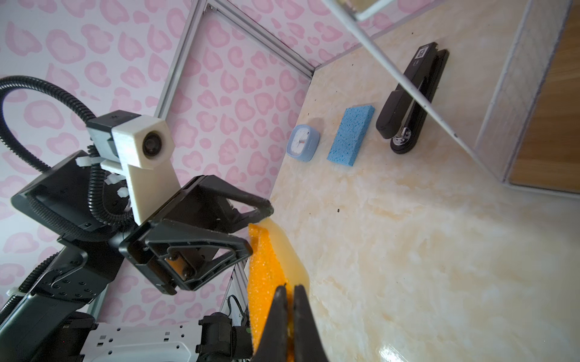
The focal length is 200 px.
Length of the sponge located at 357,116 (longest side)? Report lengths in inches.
4.8 in

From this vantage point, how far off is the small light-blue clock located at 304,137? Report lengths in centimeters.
54.8 cm

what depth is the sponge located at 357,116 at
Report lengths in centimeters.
42.5 cm

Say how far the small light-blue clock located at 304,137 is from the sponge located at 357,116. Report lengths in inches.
6.3 in

